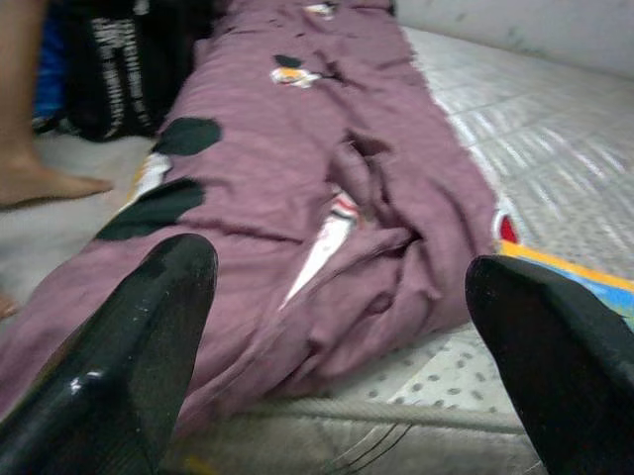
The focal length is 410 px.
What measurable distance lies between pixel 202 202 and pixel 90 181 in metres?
0.745

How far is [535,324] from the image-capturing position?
73 mm

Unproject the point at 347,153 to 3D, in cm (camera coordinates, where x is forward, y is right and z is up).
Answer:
(34.4, 2.3, 7.0)

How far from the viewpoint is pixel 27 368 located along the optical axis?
0.749 ft

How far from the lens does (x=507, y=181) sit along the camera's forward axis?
57.6 cm

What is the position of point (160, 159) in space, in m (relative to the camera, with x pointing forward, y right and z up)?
(0.439, -0.175, 0.084)

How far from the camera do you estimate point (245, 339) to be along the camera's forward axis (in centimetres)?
21.7

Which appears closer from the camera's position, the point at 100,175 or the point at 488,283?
the point at 488,283

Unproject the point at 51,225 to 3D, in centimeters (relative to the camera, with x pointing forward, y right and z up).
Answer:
(86.0, -58.2, 2.3)

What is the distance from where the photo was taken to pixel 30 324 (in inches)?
9.58

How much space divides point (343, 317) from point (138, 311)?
175 millimetres

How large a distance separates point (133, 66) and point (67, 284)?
95.8cm

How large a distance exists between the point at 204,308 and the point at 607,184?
2.456 feet

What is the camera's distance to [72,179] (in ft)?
3.001

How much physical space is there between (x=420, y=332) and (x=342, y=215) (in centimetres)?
10.0

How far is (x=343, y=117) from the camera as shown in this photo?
583 millimetres

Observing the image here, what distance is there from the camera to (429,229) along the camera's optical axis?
0.281m

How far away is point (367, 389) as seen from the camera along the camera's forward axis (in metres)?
0.273

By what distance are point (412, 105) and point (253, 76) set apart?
0.860ft

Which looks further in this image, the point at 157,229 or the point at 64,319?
the point at 157,229

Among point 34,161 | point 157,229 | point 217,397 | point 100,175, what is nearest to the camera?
point 217,397

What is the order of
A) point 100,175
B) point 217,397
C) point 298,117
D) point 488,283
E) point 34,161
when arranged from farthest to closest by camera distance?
point 100,175, point 34,161, point 298,117, point 217,397, point 488,283

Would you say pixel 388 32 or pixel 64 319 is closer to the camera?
pixel 64 319
